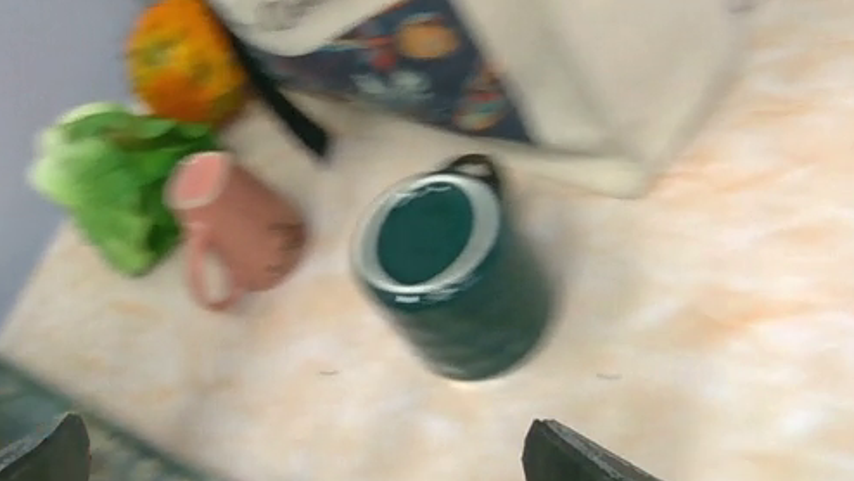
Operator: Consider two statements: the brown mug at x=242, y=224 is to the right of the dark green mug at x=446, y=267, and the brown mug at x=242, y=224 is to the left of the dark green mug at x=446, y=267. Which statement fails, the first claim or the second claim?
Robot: The first claim
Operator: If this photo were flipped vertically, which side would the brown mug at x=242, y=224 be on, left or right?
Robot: Left
